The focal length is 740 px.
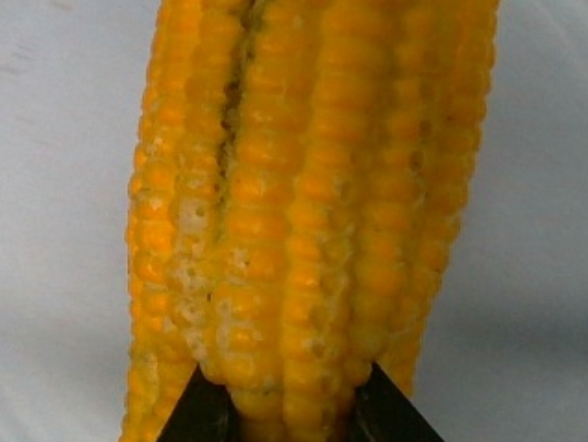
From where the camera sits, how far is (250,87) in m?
0.086

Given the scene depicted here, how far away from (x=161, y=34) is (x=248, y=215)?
28mm

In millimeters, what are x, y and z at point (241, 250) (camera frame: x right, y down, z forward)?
(-6, 3, 86)

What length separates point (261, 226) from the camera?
3.37 inches

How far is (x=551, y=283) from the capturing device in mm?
180

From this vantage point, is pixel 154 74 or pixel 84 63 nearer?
pixel 154 74

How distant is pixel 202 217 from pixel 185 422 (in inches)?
0.94

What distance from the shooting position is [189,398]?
0.086m

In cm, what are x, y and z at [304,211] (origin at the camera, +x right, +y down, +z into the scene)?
(0.1, -0.1, 8.6)

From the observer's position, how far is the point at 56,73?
0.574ft

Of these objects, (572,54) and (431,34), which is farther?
(572,54)

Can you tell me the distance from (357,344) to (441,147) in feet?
0.088

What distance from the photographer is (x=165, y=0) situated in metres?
0.096

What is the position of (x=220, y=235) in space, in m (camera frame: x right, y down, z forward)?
(-0.009, 0.002, 0.087)

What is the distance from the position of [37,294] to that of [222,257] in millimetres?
103

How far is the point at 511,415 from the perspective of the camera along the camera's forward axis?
7.01 inches

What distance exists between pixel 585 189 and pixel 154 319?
125 millimetres

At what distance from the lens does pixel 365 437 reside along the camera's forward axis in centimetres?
8.3

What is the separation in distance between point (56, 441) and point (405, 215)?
119 millimetres

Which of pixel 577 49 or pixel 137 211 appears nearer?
pixel 137 211

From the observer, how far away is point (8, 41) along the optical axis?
0.171 metres
